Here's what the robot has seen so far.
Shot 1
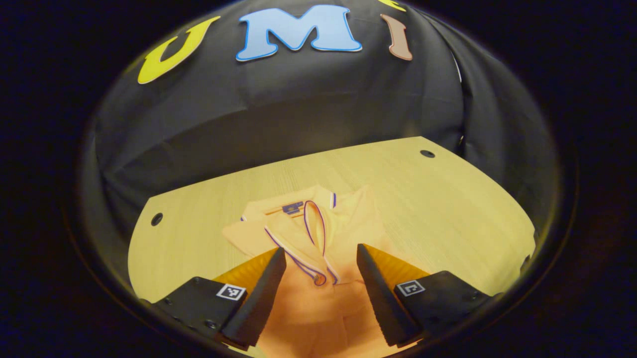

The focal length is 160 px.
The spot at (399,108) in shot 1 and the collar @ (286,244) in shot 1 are 60 cm apart.
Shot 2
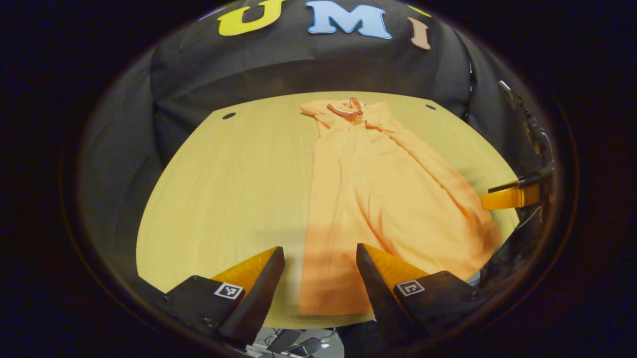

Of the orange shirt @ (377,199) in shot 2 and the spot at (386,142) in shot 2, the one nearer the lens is the orange shirt @ (377,199) in shot 2.
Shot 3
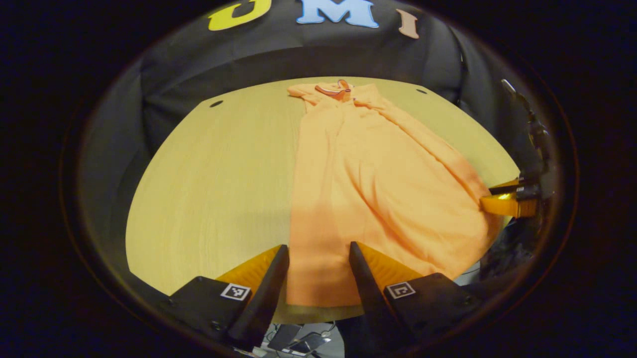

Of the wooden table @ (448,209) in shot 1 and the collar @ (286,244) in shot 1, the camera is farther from the wooden table.
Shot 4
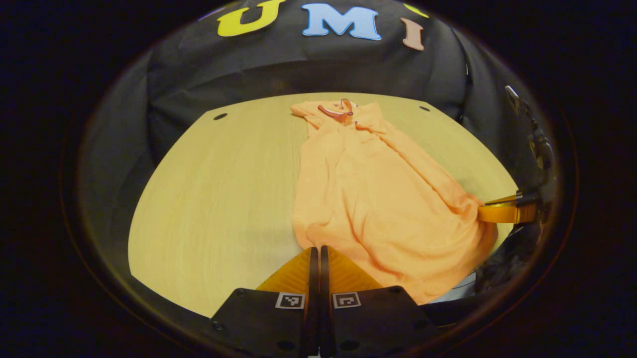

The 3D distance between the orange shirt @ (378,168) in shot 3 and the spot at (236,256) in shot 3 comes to 21 cm.
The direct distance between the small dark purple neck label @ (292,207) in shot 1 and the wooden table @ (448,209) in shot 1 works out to 32 cm.
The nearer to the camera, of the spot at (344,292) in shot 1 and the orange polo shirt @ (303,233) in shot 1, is the spot at (344,292) in shot 1.
